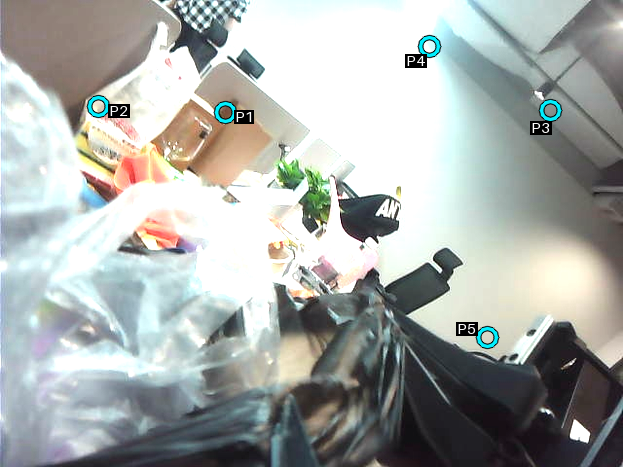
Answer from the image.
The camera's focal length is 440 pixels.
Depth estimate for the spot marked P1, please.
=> 1.26 m.
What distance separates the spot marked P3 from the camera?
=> 3.99 m.
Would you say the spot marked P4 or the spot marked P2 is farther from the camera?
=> The spot marked P4.
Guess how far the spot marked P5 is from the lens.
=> 4.40 m.
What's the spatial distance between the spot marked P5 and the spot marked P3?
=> 2.21 m.
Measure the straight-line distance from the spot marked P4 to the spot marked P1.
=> 3.63 m.
